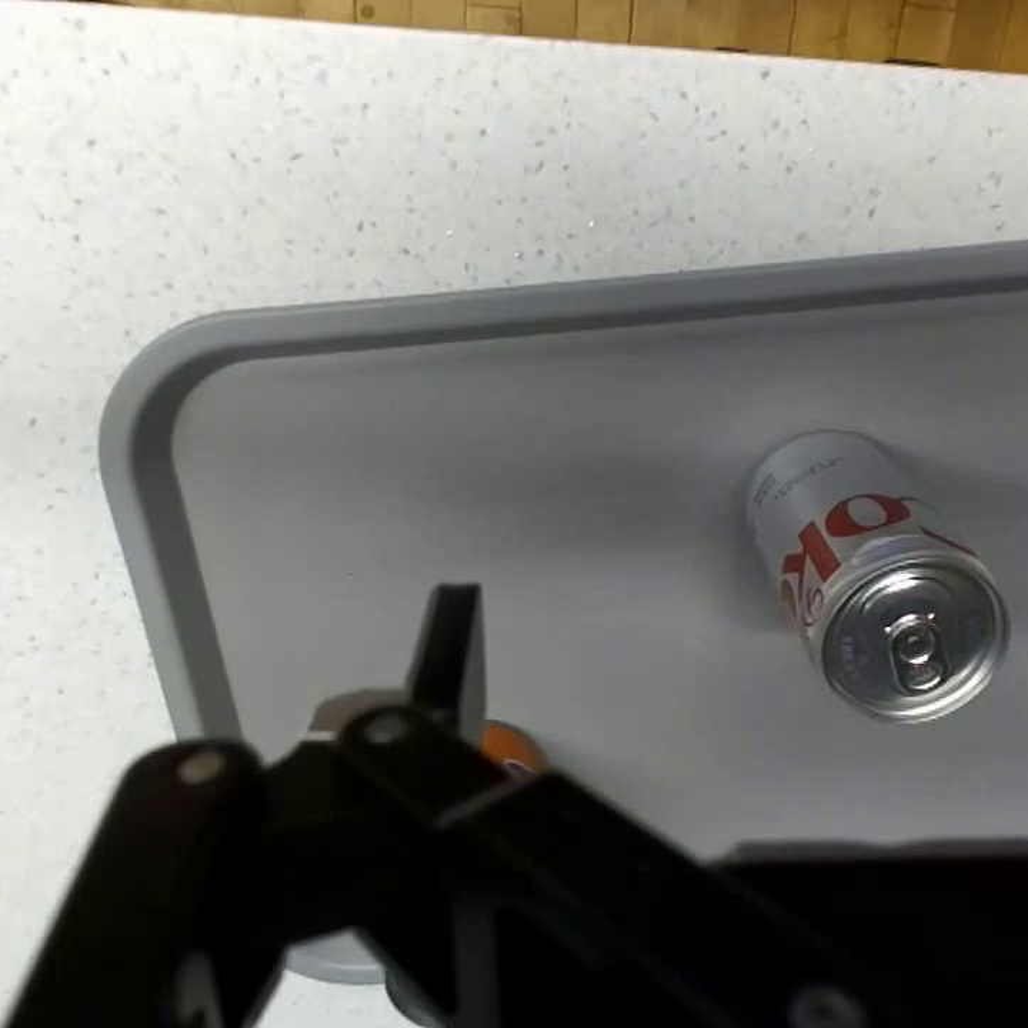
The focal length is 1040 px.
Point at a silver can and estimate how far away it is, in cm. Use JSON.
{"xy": [858, 548], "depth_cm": 29.8}
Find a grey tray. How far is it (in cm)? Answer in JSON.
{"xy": [530, 430], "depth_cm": 37.6}
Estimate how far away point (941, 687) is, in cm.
30.0
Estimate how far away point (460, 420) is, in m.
0.373
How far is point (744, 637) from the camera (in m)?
0.417
